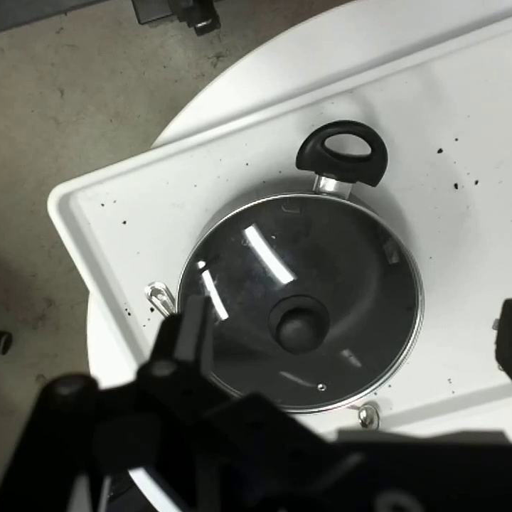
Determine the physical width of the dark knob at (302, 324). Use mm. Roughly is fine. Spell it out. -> Forty-four millimetres
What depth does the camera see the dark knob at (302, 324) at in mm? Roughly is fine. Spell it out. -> Four hundred eighty-three millimetres
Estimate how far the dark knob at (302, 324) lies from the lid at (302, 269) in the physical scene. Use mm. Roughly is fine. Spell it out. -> Ninety-nine millimetres
